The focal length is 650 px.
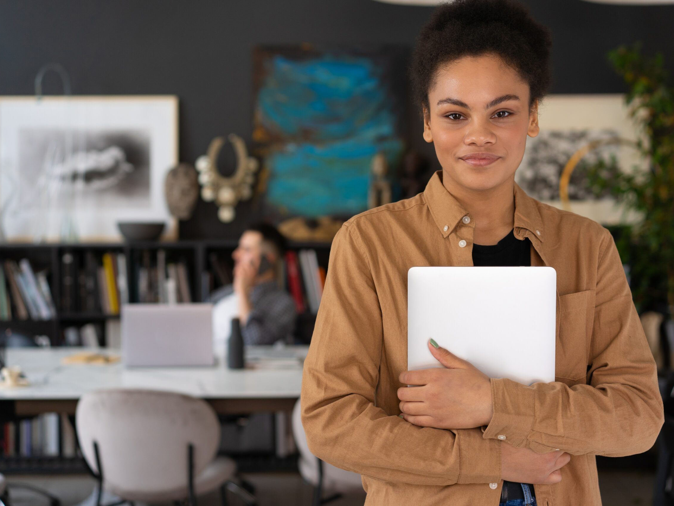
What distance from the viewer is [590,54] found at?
4361 mm

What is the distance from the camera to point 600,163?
3.83 metres

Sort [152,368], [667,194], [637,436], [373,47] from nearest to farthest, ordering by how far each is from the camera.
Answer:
1. [637,436]
2. [152,368]
3. [667,194]
4. [373,47]

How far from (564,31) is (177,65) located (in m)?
2.63

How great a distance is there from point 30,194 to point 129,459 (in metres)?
2.63

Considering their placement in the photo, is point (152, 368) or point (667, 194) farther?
point (667, 194)

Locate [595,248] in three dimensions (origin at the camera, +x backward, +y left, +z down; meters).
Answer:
(-1.19, -0.48, -0.01)

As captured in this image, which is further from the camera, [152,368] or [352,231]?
[152,368]

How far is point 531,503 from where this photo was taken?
1.11 metres

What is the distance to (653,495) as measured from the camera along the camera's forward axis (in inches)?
131

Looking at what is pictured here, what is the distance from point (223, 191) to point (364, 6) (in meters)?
1.58

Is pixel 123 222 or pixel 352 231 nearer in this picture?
pixel 352 231

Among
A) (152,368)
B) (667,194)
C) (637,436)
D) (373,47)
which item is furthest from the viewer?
(373,47)

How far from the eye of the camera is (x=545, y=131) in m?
4.34

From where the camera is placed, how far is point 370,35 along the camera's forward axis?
4.43 meters

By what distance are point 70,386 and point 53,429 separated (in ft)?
5.41

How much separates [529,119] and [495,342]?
0.41 m

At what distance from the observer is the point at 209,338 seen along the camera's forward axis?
3063mm

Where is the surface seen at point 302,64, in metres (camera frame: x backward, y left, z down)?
(-4.37, 0.23, -1.26)

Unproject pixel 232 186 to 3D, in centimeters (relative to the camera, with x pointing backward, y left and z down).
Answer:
(-437, 70, -44)

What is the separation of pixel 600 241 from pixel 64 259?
376 cm

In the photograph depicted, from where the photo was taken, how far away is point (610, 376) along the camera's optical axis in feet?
3.68

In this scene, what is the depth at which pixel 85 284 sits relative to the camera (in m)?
4.23
